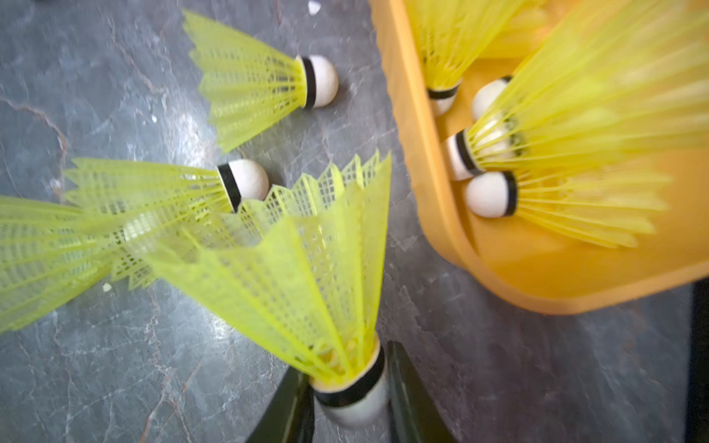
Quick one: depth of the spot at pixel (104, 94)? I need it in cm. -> Roughly 16.1 cm.
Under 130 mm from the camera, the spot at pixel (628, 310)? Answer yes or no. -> No.
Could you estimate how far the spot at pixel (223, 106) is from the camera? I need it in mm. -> Roughly 122 mm.
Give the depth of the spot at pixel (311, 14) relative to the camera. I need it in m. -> Roughly 0.175 m.
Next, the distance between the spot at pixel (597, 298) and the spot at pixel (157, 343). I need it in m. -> Roughly 0.227 m.
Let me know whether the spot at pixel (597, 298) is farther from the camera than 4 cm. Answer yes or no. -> Yes.
